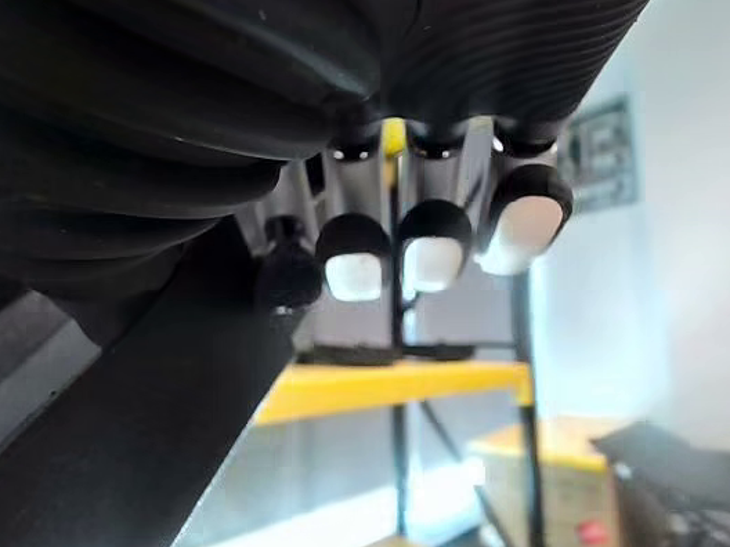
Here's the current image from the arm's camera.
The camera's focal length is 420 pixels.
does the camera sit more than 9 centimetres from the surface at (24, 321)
Yes
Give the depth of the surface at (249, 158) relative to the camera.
Approximately 7 centimetres
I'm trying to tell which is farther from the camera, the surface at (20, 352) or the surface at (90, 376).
The surface at (20, 352)
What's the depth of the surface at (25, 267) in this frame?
Approximately 7 centimetres
